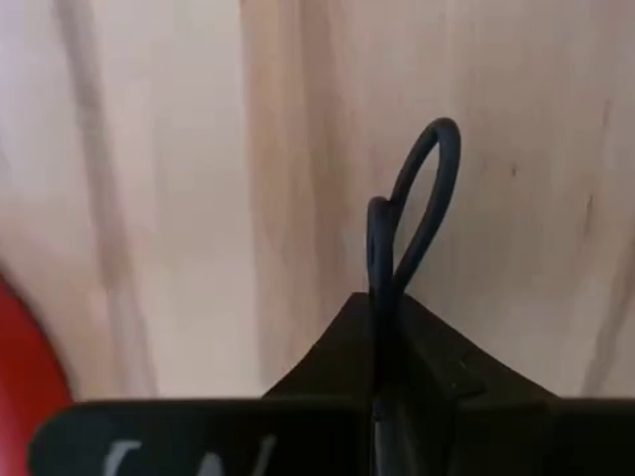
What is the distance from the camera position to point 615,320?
10.4cm

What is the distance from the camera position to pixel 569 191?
0.097m

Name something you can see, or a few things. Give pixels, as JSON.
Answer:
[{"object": "dark cable", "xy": [379, 270]}]

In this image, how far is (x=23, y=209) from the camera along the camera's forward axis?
0.501ft

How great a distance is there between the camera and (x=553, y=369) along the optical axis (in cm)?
11.3

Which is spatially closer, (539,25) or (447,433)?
(447,433)

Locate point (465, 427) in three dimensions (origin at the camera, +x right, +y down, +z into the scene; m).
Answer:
(0.019, 0.025, 0.055)

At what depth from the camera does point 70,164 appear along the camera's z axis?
5.50 inches

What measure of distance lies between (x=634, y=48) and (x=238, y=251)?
11.0cm

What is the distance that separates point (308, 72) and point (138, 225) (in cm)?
7.4

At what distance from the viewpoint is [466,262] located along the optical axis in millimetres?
111

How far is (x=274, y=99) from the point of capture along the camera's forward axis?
112 mm

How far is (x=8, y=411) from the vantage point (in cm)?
15.9

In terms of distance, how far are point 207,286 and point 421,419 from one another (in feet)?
0.283

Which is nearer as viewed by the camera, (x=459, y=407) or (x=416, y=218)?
(x=459, y=407)

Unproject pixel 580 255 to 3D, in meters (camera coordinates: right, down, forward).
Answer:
(0.065, 0.004, 0.101)

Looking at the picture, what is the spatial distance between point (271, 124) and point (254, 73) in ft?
0.044

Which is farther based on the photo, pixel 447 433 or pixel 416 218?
pixel 416 218
